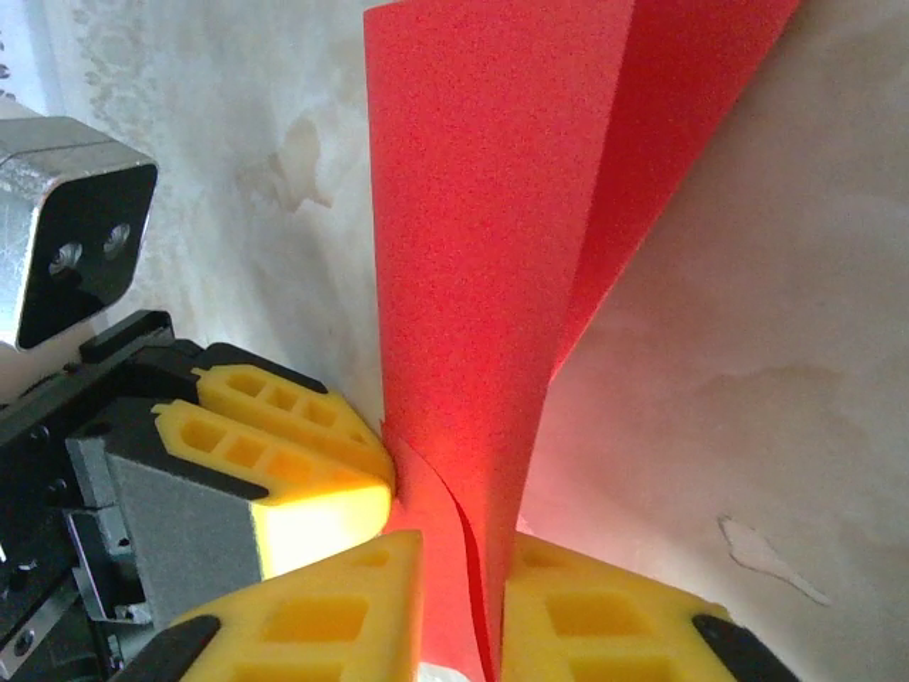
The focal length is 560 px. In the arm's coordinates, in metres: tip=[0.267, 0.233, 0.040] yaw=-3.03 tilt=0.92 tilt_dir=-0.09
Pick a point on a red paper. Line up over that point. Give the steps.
Red paper: pixel (521, 183)
Going straight down, the gripper lands at: (577, 497)
Gap right in the image ~ -0.010 m
Gap up in the image ~ 0.061 m
Image right, in the arm's axes = (cos(yaw), sin(yaw)) = (cos(-3.03), sin(-3.03)) = (-0.994, -0.111)
Image up, in the arm's axes = (-sin(yaw), cos(yaw)) = (0.111, -0.994)
Move = gap right * image right + gap up * image up = -0.010 * (-0.994, -0.111) + 0.061 * (0.111, -0.994) = (0.017, -0.060) m
Goal = tip + move = (0.267, 0.233) + (0.017, -0.060) = (0.284, 0.173) m
Distance to move = sqrt(0.017**2 + (-0.060)**2) = 0.062 m
Lined up before moving (within 0.02 m)? 0.062 >= 0.02, so no
